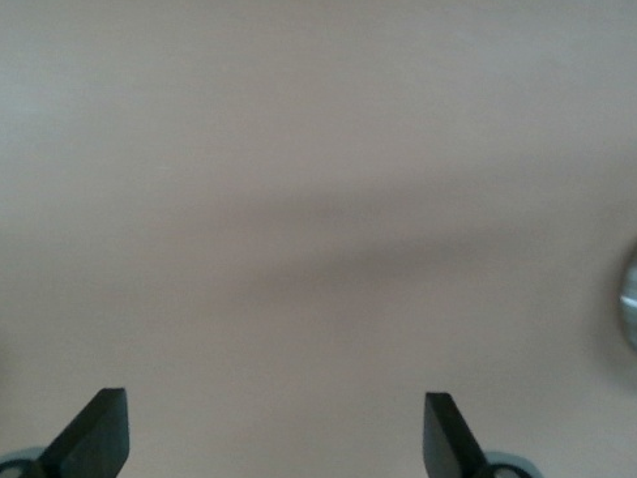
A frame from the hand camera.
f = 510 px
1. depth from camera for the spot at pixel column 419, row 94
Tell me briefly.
Roughly 0.555 meters.
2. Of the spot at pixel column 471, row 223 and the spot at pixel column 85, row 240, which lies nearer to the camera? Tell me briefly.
The spot at pixel column 85, row 240, it seems.
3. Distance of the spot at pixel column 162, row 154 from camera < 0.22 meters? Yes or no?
No.
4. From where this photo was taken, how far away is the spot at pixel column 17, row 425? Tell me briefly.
The depth is 0.534 meters.
